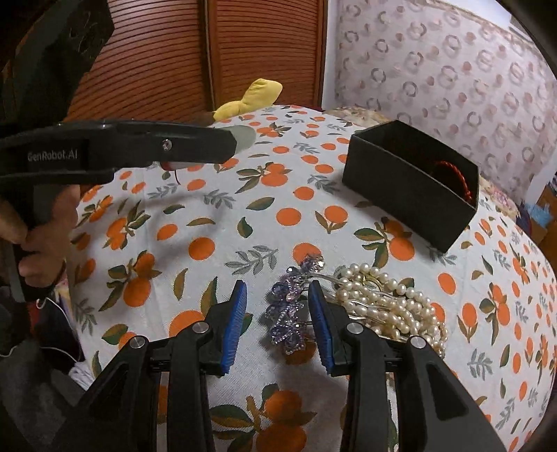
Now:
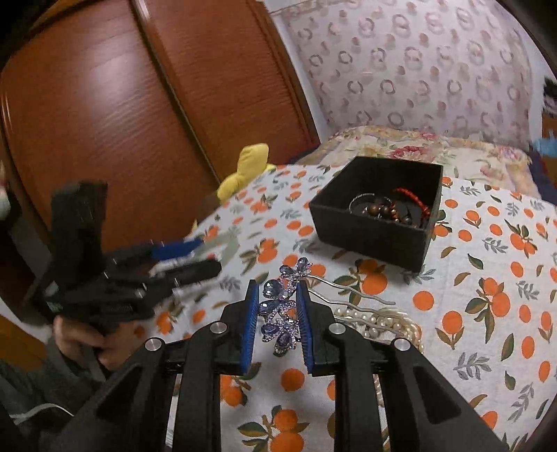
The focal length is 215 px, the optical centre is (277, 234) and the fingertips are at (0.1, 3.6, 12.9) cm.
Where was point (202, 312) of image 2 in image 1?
[172, 228]
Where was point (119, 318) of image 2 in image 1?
[51, 177]
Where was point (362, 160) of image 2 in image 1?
[401, 124]
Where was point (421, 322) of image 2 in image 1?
[445, 305]
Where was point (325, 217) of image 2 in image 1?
[366, 155]
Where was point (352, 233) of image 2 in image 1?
[391, 183]
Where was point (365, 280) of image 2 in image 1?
[392, 241]
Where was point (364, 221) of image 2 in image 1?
[413, 173]
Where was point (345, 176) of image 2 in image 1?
[382, 131]
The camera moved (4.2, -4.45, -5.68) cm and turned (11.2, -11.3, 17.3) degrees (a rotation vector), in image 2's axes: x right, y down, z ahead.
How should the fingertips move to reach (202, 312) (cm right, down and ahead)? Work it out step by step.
Same point in image 1: (172, 228)
Lens distortion: small
Corrected for the turn = (172, 228) rotated by (-11.2, 11.3, -17.3) degrees = (227, 293)
Parallax in x = 227 - 202 = 25 px
Pixels from centre = 227 - 277 = -50 px
Depth = (focal length * move right - pixels from centre * move ahead) / parallax = (215 * 4.2 - (-50) * (-5.68)) / 25 = (903 - 284) / 25 = 619 / 25 = 24.8 cm
Right of the camera: about -9.5 cm
Down from the camera: about 9.9 cm
Offset = (right, down, depth) - fingertips = (-9.5, 9.9, 24.8) - (0.1, 3.6, 12.9) = (-9.6, 6.3, 11.9) cm
Between the fingers? no
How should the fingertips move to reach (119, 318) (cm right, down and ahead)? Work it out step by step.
Same point in image 1: (51, 177)
Lens distortion: too large to triangulate
Estimated depth: about 11.2 cm
Right of the camera: about -11.1 cm
Down from the camera: about 5.9 cm
Offset = (right, down, depth) - fingertips = (-11.1, 5.9, 11.2) - (0.1, 3.6, 12.9) = (-11.2, 2.3, -1.7) cm
Between the fingers? no
